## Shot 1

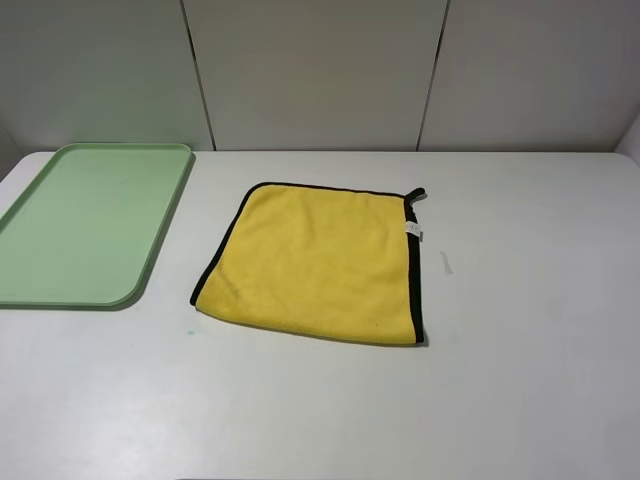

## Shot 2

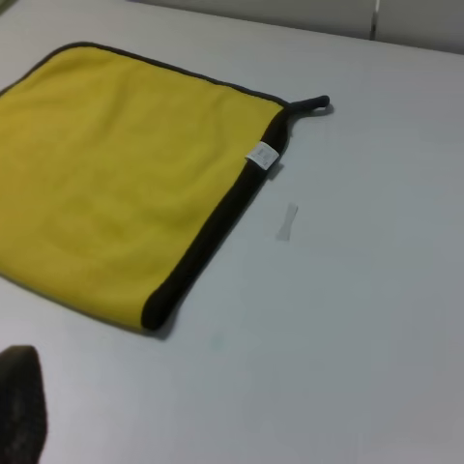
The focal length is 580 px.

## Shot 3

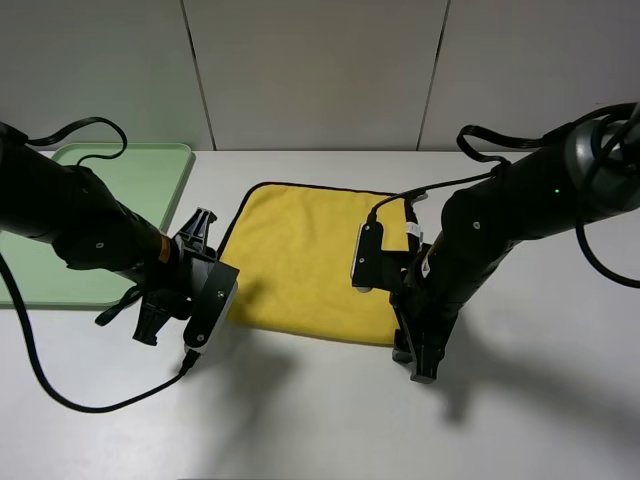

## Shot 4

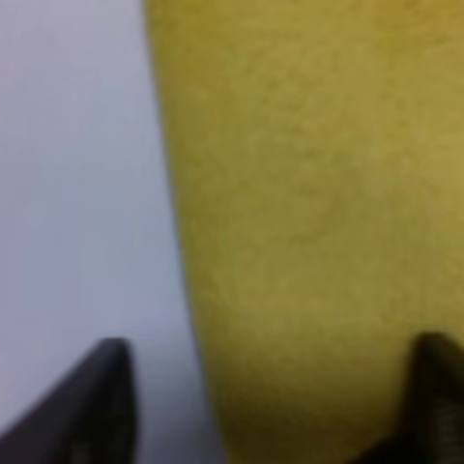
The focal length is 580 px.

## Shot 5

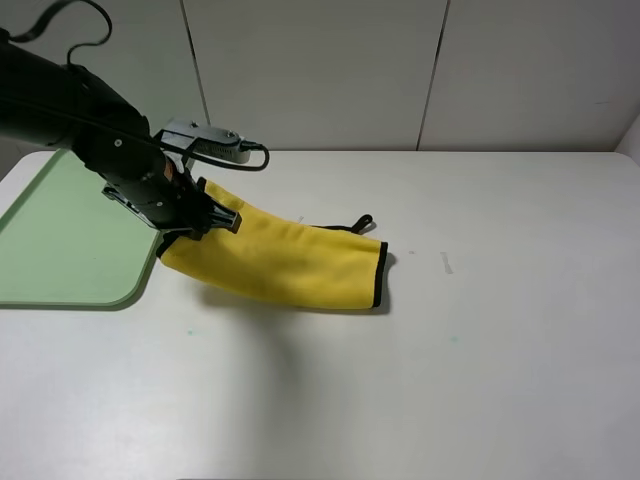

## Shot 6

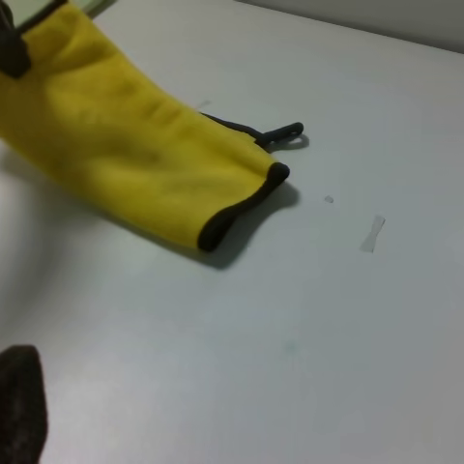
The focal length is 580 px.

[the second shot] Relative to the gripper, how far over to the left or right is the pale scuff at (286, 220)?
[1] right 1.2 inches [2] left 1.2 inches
1
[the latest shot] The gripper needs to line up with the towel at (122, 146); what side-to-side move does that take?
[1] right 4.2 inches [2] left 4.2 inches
2
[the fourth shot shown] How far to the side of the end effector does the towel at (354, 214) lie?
Right 0.6 inches.
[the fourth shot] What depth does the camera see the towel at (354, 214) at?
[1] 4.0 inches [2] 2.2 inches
1
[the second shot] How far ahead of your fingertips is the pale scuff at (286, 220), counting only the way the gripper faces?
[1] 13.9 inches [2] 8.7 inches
1
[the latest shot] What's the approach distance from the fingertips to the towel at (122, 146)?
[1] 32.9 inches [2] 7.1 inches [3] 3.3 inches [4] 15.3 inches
4
